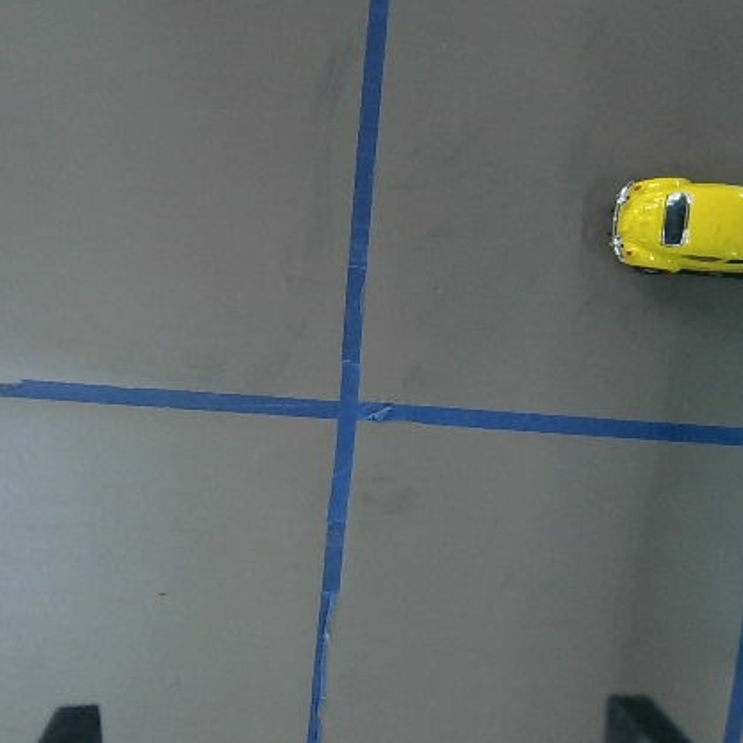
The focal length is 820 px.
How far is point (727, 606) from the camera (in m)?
0.466
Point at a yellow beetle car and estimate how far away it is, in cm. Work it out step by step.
Location: (672, 223)
Edges: (714, 274), (721, 183)
Apparent span = sqrt((721 - 714)^2 + (274 - 183)^2) = 91 px
Real span: about 4.6 cm
Distance from the camera = focal length * real span / apparent span = 820 * 4.6 / 91 = 41.5 cm
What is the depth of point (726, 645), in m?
0.469
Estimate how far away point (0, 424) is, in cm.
44.9
